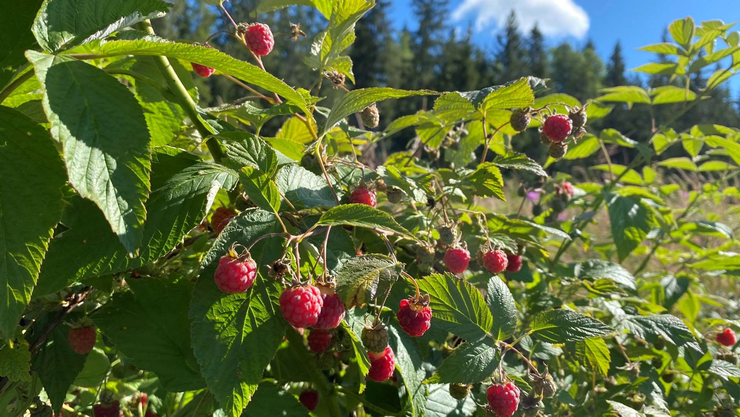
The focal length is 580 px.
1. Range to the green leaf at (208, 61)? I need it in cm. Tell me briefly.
It's 21.8 cm away.
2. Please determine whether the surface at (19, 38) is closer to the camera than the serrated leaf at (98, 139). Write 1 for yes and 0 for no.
0
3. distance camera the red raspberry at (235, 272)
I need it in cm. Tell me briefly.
The camera is 23.1 cm from the red raspberry at (235, 272).
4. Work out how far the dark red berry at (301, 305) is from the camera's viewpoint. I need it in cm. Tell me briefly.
The depth is 23.2 cm.
